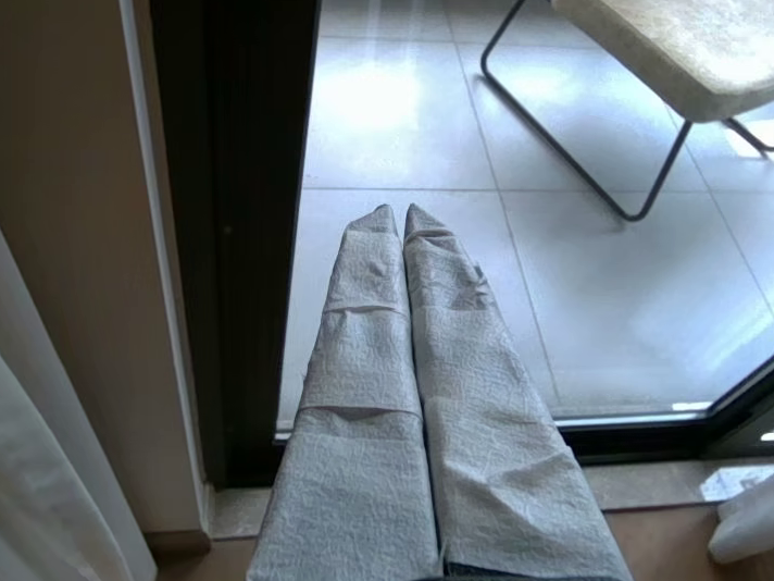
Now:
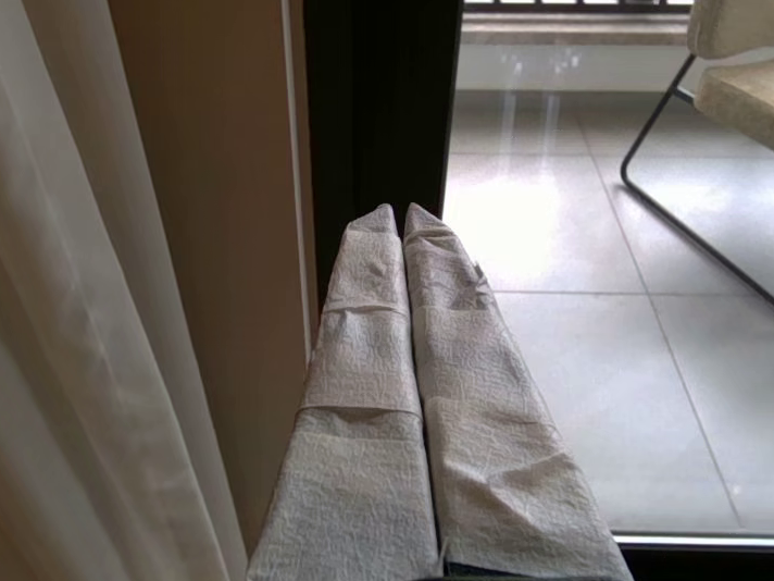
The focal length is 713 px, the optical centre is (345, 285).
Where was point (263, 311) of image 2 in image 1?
[130, 308]
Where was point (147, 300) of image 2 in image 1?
[11, 338]
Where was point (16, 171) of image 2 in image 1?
out of view
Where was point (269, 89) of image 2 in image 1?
[125, 132]
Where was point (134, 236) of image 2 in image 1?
out of view
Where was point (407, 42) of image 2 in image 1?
[267, 36]
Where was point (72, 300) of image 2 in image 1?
out of view
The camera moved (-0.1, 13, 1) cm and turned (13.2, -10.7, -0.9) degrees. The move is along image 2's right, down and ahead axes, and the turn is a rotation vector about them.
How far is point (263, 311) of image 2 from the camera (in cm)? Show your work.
In image 1: (130, 308)
Lens distortion: small
Without the rotation = (130, 308) rotated by (-13.2, 10.7, 0.9) degrees = (263, 471)
Parallax in y = 471 - 311 = 160 px
Pixels from centre = 471 - 285 = 186 px
Depth = (focal length * move down - pixels from centre * move ahead) / parallax = (713 * 13 - 186 * 1) / 160 = (9269 - 186) / 160 = 9083 / 160 = 56.8 cm
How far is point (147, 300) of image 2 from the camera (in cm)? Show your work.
In image 1: (11, 338)
Lens distortion: small
Without the rotation = (11, 338) rotated by (-13.2, 10.7, 0.9) degrees = (150, 496)
Parallax in y = 496 - 300 = 196 px
Pixels from centre = 496 - 285 = 211 px
Depth = (focal length * move down - pixels from centre * move ahead) / parallax = (713 * 13 - 211 * 1) / 196 = (9269 - 211) / 196 = 9058 / 196 = 46.2 cm
